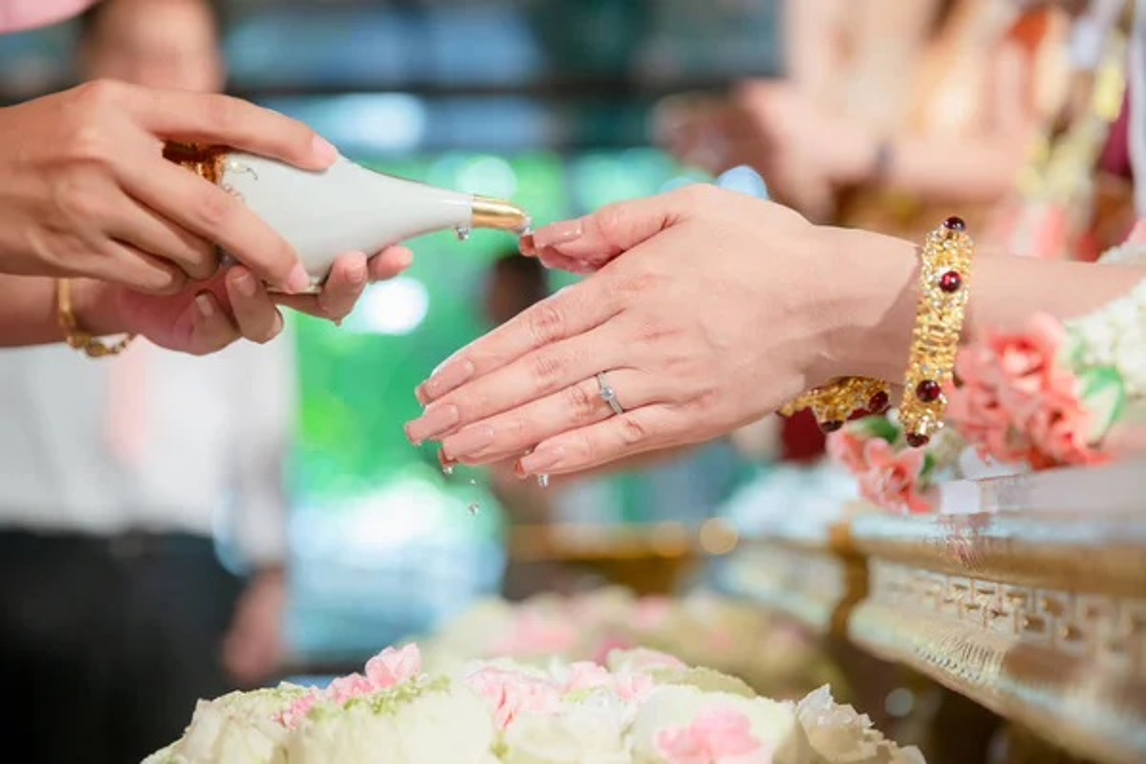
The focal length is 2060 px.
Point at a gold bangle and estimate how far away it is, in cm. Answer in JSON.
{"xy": [936, 329], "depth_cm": 68.1}
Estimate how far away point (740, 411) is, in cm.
72.1
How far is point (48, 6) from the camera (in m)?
0.945
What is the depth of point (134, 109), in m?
0.678
